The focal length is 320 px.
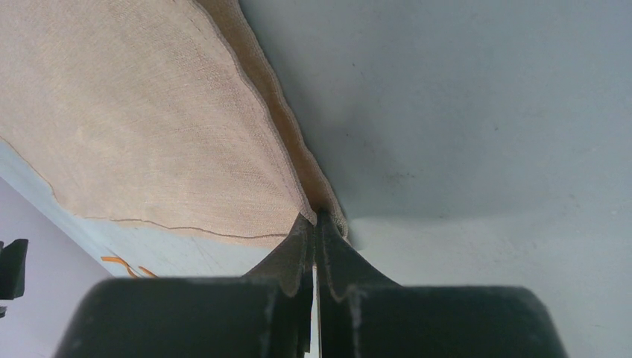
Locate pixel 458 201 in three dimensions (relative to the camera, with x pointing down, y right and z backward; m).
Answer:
(0.007, 0.046, -0.106)

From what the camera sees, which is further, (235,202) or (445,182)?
(235,202)

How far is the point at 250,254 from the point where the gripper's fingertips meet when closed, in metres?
0.104

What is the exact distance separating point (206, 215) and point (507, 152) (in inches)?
7.76

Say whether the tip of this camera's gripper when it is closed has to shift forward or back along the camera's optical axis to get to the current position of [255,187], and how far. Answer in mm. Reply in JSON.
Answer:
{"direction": "forward", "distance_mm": 19}

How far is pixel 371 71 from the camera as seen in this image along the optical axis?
0.093 metres

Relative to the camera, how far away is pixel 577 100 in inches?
2.82

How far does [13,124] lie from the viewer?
13.98 inches

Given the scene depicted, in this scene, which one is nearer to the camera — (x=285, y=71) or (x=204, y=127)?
(x=285, y=71)

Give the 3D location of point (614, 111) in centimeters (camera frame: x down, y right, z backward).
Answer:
(-1.5, 6.5, -6.9)

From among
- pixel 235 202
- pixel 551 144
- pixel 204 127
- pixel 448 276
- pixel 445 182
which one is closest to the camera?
pixel 551 144

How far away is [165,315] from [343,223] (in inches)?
4.57

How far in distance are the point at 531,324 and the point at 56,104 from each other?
1.062 ft

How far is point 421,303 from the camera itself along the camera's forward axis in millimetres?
31

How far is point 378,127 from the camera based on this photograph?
0.104 m

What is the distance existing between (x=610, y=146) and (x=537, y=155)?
14 mm

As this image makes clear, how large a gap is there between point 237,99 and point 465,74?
86 mm

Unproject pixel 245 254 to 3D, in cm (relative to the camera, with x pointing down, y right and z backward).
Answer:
(5.6, -5.4, -23.7)

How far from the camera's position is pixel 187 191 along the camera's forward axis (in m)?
0.220

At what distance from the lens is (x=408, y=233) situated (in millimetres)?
129

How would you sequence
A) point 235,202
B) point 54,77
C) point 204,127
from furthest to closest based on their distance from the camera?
point 54,77 → point 235,202 → point 204,127

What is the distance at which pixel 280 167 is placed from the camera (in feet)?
0.460

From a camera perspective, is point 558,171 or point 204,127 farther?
point 204,127

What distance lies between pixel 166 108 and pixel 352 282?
142 mm

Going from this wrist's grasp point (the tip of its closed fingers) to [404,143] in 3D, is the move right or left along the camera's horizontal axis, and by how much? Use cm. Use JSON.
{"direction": "right", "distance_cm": 2.9}

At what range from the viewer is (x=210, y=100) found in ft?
0.462

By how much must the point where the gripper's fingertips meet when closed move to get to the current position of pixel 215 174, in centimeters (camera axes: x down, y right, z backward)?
(-2.0, -5.7, -3.3)
